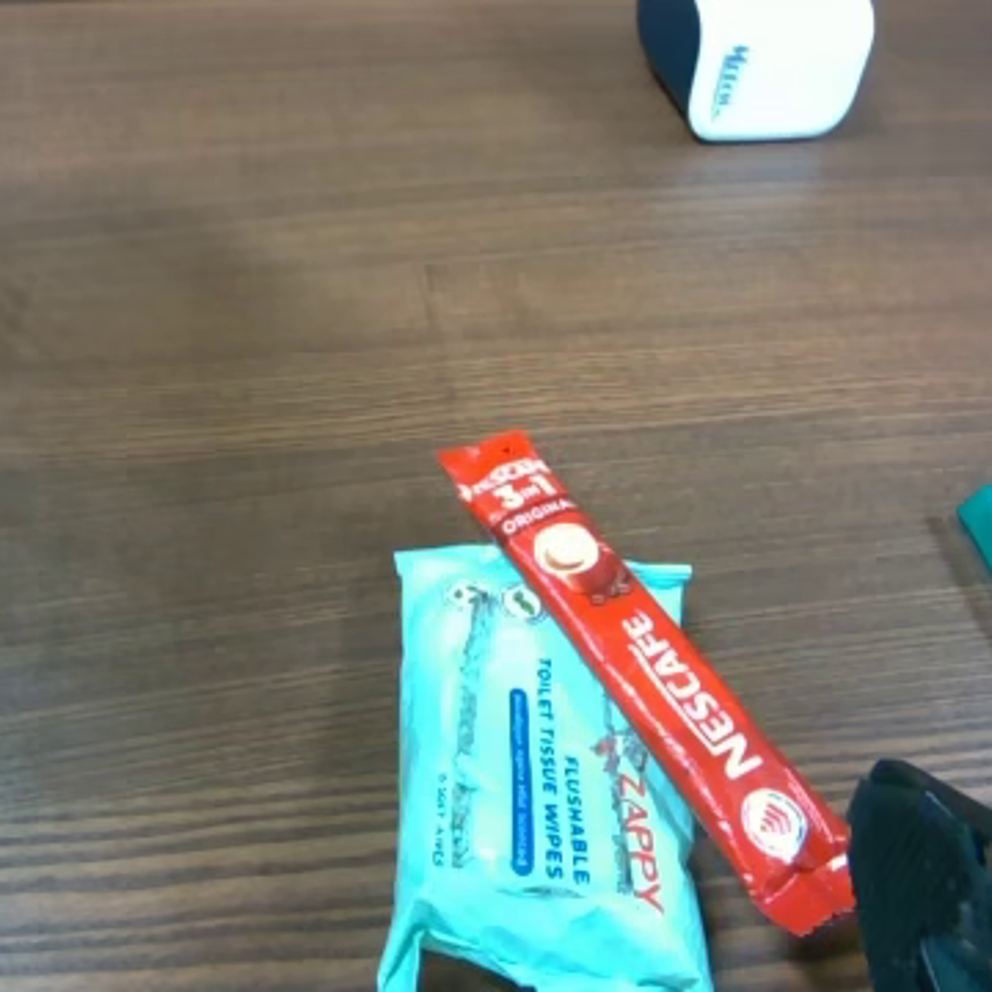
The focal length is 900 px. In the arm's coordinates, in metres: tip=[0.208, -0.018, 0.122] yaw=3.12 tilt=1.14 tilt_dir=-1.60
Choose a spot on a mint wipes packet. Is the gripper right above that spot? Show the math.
Mint wipes packet: at (546, 894)
Where the gripper would land: below the image
Offset right in the image ≈ 0.037 m
Offset up in the image ≈ 0.021 m
Image right, in the arm's axes = (cos(yaw), sin(yaw)) = (cos(3.12), sin(3.12)) = (-1.000, 0.022)
Image up, in the arm's axes = (-sin(yaw), cos(yaw)) = (-0.022, -1.000)
Move = offset right × image right + offset up × image up = 0.037 × (-1.000, 0.022) + 0.021 × (-0.022, -1.000) = (-0.037, -0.020) m
Target = tip + move = (0.208, -0.018) + (-0.037, -0.020) = (0.171, -0.038) m
Distance to move = √((-0.037)² + (-0.020)²) = 0.042 m
Lined up (within 0.02 m)? 0.042 ≥ 0.02, so no
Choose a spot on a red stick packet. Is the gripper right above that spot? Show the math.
Red stick packet: at (781, 836)
Where the gripper would land: below the image
Offset right in the image ≈ 0.090 m
Offset up in the image ≈ 0.033 m
Image right, in the arm's axes = (cos(yaw), sin(yaw)) = (cos(3.12), sin(3.12)) = (-1.000, 0.022)
Image up, in the arm's axes = (-sin(yaw), cos(yaw)) = (-0.022, -1.000)
Move = offset right × image right + offset up × image up = 0.090 × (-1.000, 0.022) + 0.033 × (-0.022, -1.000) = (-0.091, -0.031) m
Target = tip + move = (0.208, -0.018) + (-0.091, -0.031) = (0.117, -0.049) m
Distance to move = √((-0.091)² + (-0.031)²) = 0.096 m
Lined up (within 0.02 m)? 0.096 ≥ 0.02, so no
